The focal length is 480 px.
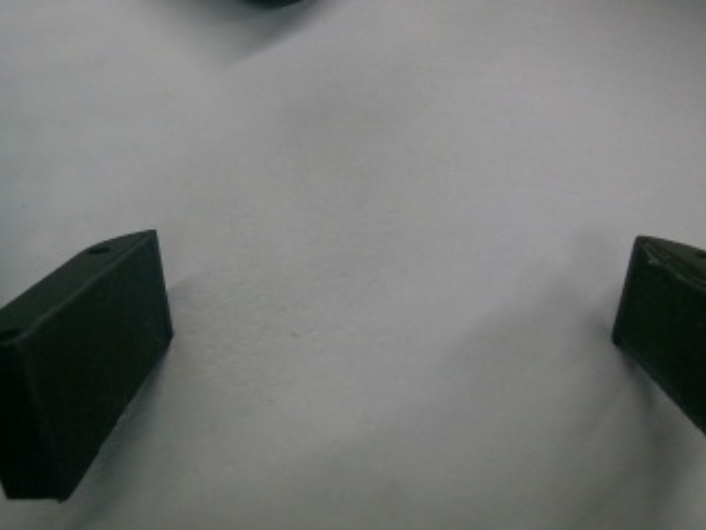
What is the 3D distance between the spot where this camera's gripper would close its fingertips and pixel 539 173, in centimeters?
4.1

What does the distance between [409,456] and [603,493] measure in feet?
0.117

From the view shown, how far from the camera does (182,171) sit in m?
0.113

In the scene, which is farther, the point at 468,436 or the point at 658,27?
the point at 658,27

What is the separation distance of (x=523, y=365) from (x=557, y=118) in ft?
0.217

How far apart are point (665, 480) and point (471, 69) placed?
0.104 metres

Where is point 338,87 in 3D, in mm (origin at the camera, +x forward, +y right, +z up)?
(124, -4, 46)

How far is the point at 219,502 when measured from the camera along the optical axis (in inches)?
3.32

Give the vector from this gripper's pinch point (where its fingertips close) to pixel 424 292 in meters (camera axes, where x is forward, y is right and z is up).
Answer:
(-0.010, 0.003, -0.004)

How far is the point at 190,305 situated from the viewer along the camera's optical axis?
99 mm

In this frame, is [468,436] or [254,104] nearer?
[468,436]

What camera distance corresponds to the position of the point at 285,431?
0.089 meters

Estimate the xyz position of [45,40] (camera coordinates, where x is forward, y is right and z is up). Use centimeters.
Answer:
(13.0, -8.3, 6.0)

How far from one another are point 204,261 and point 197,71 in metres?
0.055

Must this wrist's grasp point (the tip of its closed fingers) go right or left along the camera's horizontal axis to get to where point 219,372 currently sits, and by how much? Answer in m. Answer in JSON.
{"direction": "left", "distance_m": 0.038}

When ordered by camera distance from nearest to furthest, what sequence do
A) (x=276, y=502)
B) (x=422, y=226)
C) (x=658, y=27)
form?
1. (x=276, y=502)
2. (x=422, y=226)
3. (x=658, y=27)

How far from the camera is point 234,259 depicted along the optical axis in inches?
4.08

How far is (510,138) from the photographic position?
4.66 inches

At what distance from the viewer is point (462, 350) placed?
96 mm

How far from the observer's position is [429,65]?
128mm

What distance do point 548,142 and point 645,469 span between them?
7.5 cm

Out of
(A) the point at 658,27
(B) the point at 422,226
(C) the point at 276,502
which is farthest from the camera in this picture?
(A) the point at 658,27

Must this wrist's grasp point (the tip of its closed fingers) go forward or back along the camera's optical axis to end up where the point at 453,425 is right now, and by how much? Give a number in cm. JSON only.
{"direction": "back", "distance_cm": 2.2}

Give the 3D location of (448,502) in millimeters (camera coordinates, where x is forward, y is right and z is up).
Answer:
(84, 17, -42)

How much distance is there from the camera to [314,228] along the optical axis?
4.21 inches
